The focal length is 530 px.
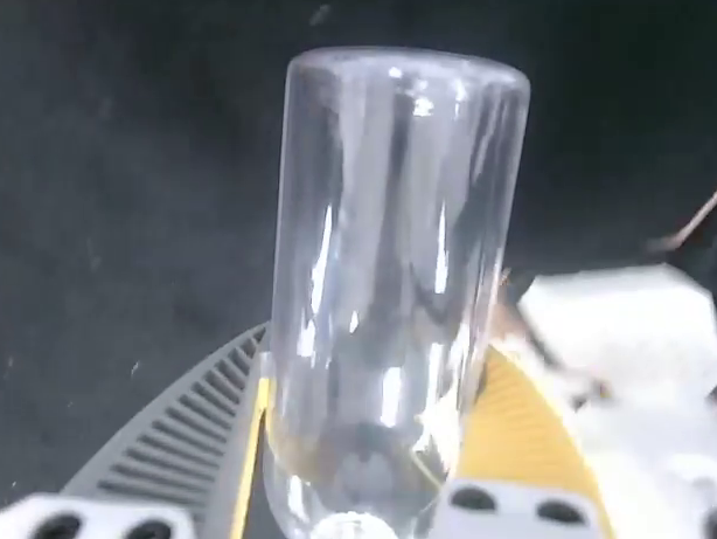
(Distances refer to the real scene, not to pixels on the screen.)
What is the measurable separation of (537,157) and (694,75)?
4.9 cm

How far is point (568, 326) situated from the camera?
19.6cm

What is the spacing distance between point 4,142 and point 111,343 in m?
0.070

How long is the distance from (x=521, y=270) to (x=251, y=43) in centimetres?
11.2

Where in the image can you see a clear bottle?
(392,255)

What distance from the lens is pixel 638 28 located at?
0.149m

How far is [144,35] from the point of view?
0.135 meters

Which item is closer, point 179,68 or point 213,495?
point 213,495

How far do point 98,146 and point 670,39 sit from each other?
16.4 centimetres

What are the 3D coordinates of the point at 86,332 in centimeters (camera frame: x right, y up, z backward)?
(-8.9, -2.1, -17.3)

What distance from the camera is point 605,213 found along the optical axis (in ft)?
0.578

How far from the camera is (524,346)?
19.8 cm

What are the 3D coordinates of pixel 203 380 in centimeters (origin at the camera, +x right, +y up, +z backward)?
(-3.8, -2.7, -12.9)

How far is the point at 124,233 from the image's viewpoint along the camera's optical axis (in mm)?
159

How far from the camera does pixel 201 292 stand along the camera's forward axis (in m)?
0.171

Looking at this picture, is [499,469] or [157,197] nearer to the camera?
[499,469]

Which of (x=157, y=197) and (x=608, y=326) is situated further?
(x=608, y=326)

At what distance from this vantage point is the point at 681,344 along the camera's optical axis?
20.6 centimetres
